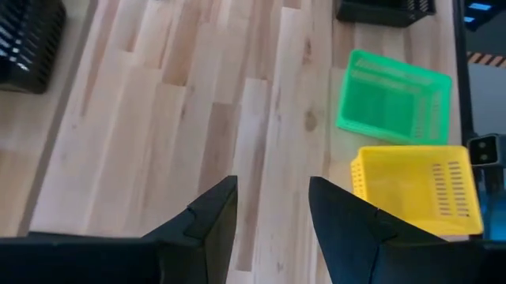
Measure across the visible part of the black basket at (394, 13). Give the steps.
Actual span ≈ 15.5 cm
Edge pixels: (337, 13), (434, 13)
Span in pixels = 434 - 337 = 97 px
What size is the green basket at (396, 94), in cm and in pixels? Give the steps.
Actual span ≈ 15.5 cm
Edge pixels: (342, 86), (449, 117)
Span in pixels = √((449 - 342)² + (117 - 86)²) = 111 px
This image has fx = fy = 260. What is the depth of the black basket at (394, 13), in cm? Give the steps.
Depth = focal length × actual span / span in pixels = 260 × 15.5 / 97 = 41.5 cm
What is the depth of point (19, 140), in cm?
21.3
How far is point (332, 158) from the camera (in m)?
0.39
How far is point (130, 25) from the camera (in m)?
0.41
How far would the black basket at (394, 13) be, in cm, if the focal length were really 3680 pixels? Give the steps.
Depth = focal length × actual span / span in pixels = 3680 × 15.5 / 97 = 588.0 cm
